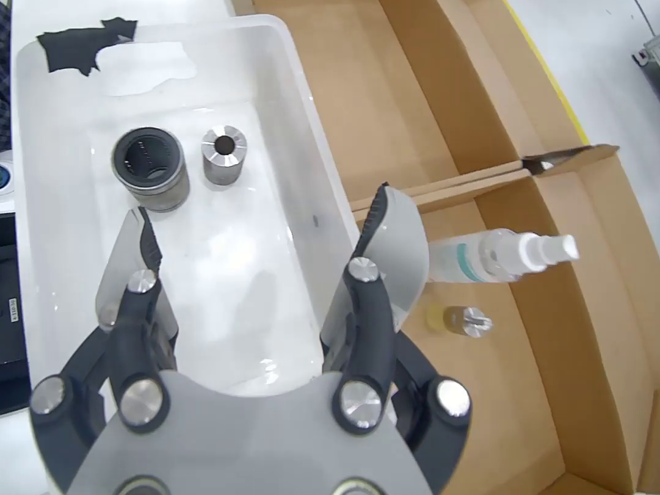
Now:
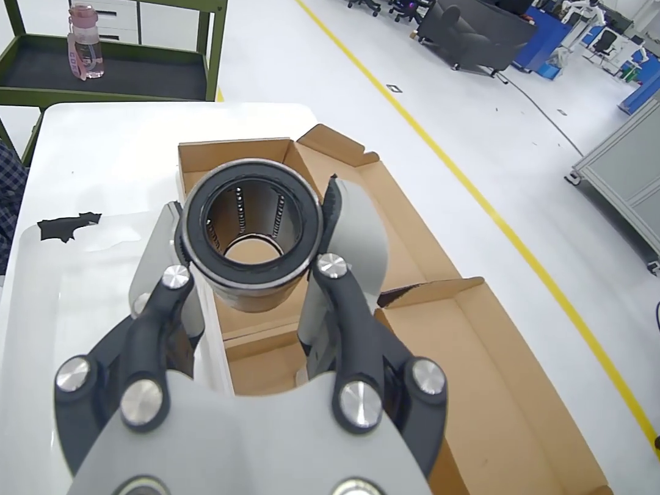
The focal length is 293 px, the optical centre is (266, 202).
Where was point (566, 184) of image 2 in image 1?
[632, 63]
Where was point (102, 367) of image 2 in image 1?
on the gripper
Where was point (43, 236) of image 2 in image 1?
[51, 65]
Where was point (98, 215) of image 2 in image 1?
[132, 24]
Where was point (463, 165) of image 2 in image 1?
[531, 29]
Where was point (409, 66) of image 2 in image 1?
out of view
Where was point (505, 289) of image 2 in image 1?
hidden
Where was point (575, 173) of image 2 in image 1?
[645, 52]
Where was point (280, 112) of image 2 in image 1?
out of view
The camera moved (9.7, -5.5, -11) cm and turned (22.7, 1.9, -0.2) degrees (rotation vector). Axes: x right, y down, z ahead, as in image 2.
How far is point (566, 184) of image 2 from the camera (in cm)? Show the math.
Same point in image 1: (632, 63)
Lens distortion: too large to triangulate
Depth ≈ 194.6 cm
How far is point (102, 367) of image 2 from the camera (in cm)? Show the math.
Same point in image 1: it moves with the camera, so can't triangulate
Depth ≈ 7.1 cm
